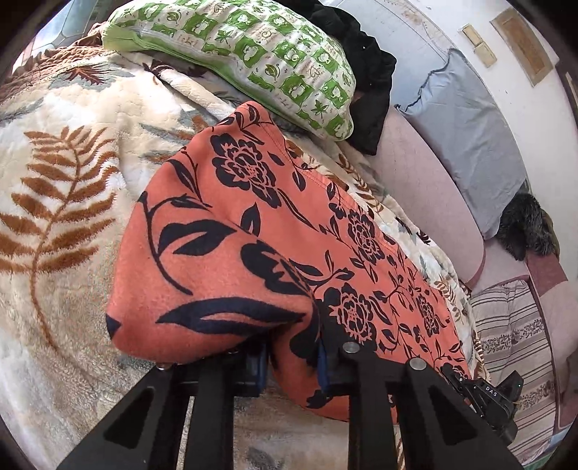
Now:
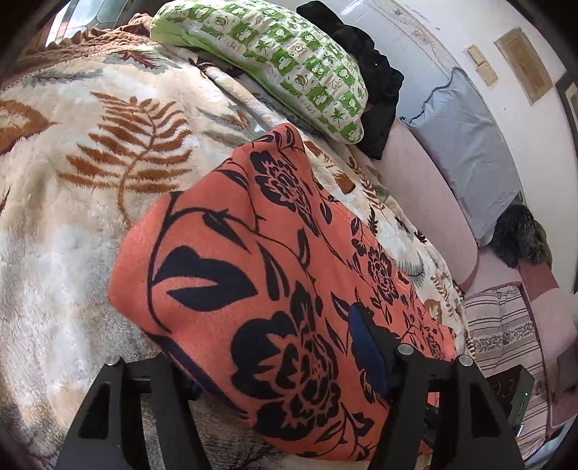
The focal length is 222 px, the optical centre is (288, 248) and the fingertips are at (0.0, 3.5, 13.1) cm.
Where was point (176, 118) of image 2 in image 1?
[103, 151]
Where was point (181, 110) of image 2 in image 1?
[111, 137]
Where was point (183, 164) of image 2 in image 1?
[106, 212]
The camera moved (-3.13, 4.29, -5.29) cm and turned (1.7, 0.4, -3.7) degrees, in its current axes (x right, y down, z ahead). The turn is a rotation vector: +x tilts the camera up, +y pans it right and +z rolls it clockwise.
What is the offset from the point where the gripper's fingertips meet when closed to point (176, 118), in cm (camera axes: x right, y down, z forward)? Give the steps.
Same point in image 1: (103, 151)
Lens distortion: too large to triangulate
Estimated depth ≈ 17.2 cm
Right of the camera ≈ -11.0 cm
Down from the camera ≈ -12.9 cm
From the fingertips = (right, down, depth) - fingertips = (-11.0, -12.9, 17.2) - (0.0, 3.5, 13.1) = (-11.0, -16.4, 4.1) cm
Between the fingers? no
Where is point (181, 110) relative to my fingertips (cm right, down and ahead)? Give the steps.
Same point in image 1: (111, 137)
Lens distortion: too large to triangulate
Estimated depth ≈ 18.0 cm
Right of the camera ≈ -11.3 cm
Down from the camera ≈ -14.6 cm
From the fingertips = (right, down, depth) - fingertips = (-11.3, -14.6, 18.0) - (0.0, 3.5, 13.1) = (-11.3, -18.1, 4.9) cm
Between the fingers? no
